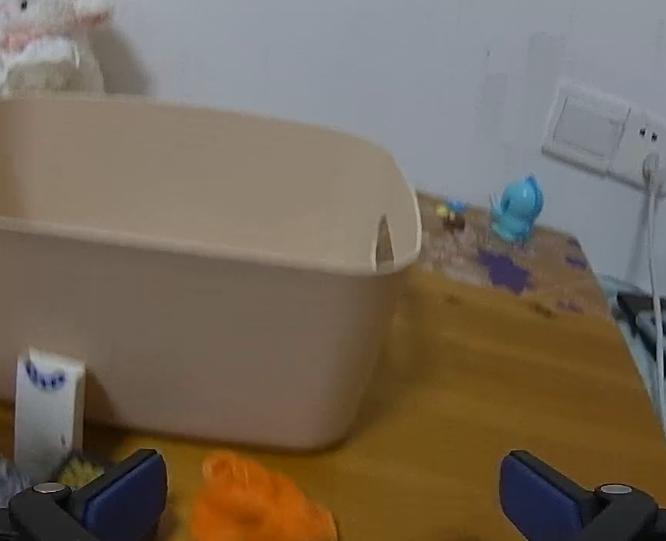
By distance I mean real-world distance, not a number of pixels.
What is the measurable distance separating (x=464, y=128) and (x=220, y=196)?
0.33m

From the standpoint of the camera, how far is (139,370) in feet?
0.80

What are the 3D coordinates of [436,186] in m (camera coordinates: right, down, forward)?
(0.121, -0.100, 0.666)

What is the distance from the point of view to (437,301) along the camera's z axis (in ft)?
1.50

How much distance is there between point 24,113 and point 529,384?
417mm

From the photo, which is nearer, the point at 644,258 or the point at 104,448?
the point at 104,448

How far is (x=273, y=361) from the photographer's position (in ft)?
0.80

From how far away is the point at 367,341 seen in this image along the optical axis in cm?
24.8

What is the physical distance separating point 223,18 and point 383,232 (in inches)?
15.71

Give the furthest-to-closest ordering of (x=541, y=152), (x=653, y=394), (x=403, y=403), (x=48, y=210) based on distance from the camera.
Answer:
(x=541, y=152) → (x=653, y=394) → (x=48, y=210) → (x=403, y=403)

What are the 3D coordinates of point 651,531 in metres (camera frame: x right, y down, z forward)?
(0.053, 0.042, 0.077)

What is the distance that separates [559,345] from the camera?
43.4 centimetres

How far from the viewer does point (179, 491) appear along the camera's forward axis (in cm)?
25.2

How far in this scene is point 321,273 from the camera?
218 mm

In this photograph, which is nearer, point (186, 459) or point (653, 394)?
point (186, 459)

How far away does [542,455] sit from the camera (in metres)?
0.32

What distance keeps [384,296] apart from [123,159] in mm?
257

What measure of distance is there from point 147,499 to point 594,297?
510mm

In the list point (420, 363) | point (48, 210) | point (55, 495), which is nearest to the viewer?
point (55, 495)

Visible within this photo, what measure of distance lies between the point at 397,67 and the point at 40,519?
606 millimetres

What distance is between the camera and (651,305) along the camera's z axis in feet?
2.02

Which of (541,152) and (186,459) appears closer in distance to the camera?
(186,459)

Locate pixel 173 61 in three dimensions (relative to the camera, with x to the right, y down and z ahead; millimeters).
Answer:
(-189, -253, 636)
